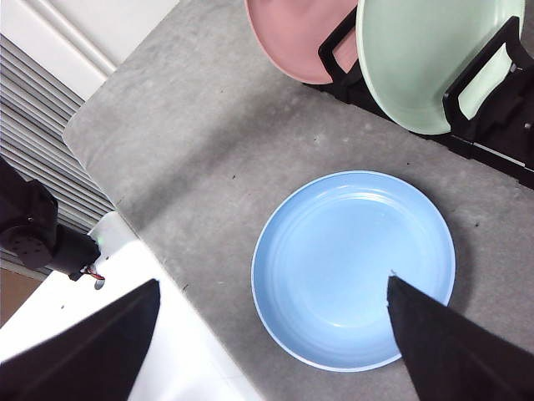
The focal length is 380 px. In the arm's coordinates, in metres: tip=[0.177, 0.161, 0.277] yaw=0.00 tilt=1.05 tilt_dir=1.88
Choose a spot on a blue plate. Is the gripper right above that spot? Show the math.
Blue plate: at (353, 227)
Spot straight below the gripper: (415, 393)
Error right in the image ≈ -0.029 m
Error up in the image ≈ 0.155 m
Image right, in the arm's axes = (cos(yaw), sin(yaw)) = (cos(0.00), sin(0.00)) = (1.000, 0.000)
Image up, in the arm's axes = (-sin(yaw), cos(yaw)) = (0.000, 1.000)
Move = error right * image right + error up * image up = -0.029 * (1.000, 0.000) + 0.155 * (0.000, 1.000) = (-0.029, 0.155) m
New position = tip + move = (0.177, 0.161) + (-0.029, 0.155) = (0.148, 0.316) m
Distance to move = sqrt((-0.029)^2 + 0.155^2) = 0.158 m
Lined up (within 0.02 m)? 0.158 >= 0.02, so no
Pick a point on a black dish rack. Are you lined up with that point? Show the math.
Black dish rack: at (496, 138)
Spot straight below the gripper: (415, 393)
Error right in the image ≈ 0.122 m
Error up in the image ≈ 0.216 m
Image right, in the arm's axes = (cos(yaw), sin(yaw)) = (cos(0.00), sin(0.00)) = (1.000, 0.000)
Image up, in the arm's axes = (-sin(yaw), cos(yaw)) = (0.000, 1.000)
Move = error right * image right + error up * image up = 0.122 * (1.000, 0.000) + 0.216 * (0.000, 1.000) = (0.122, 0.216) m
New position = tip + move = (0.177, 0.161) + (0.122, 0.216) = (0.299, 0.377) m
Distance to move = sqrt(0.122^2 + 0.216^2) = 0.248 m
Lined up (within 0.02 m)? 0.248 >= 0.02, so no
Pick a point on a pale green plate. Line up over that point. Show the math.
Pale green plate: at (415, 43)
Spot straight below the gripper: (415, 393)
Error right in the image ≈ 0.074 m
Error up in the image ≈ 0.281 m
Image right, in the arm's axes = (cos(yaw), sin(yaw)) = (cos(0.00), sin(0.00)) = (1.000, 0.000)
Image up, in the arm's axes = (-sin(yaw), cos(yaw)) = (0.000, 1.000)
Move = error right * image right + error up * image up = 0.074 * (1.000, 0.000) + 0.281 * (0.000, 1.000) = (0.074, 0.281) m
New position = tip + move = (0.177, 0.161) + (0.074, 0.281) = (0.251, 0.442) m
Distance to move = sqrt(0.074^2 + 0.281^2) = 0.291 m
Lined up already (within 0.02 m)? 0.291 >= 0.02, so no
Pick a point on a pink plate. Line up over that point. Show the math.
Pink plate: at (289, 28)
Spot straight below the gripper: (415, 393)
Error right in the image ≈ -0.055 m
Error up in the image ≈ 0.399 m
Image right, in the arm's axes = (cos(yaw), sin(yaw)) = (cos(0.00), sin(0.00)) = (1.000, 0.000)
Image up, in the arm's axes = (-sin(yaw), cos(yaw)) = (0.000, 1.000)
Move = error right * image right + error up * image up = -0.055 * (1.000, 0.000) + 0.399 * (0.000, 1.000) = (-0.055, 0.399) m
New position = tip + move = (0.177, 0.161) + (-0.055, 0.399) = (0.122, 0.560) m
Distance to move = sqrt((-0.055)^2 + 0.399^2) = 0.403 m
Lined up already (within 0.02 m)? 0.403 >= 0.02, so no
